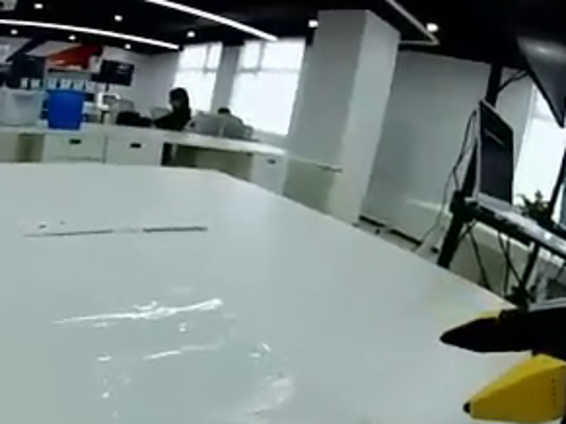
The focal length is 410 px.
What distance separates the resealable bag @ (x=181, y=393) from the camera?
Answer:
25.7 cm or so.
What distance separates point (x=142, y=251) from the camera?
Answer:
50.5 cm or so.
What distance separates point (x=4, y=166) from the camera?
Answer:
87.7 cm or so.
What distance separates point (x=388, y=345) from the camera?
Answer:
41.6 cm or so.
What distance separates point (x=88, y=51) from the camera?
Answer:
590.6 cm or so.
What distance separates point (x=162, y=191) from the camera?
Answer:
90.4 cm or so.
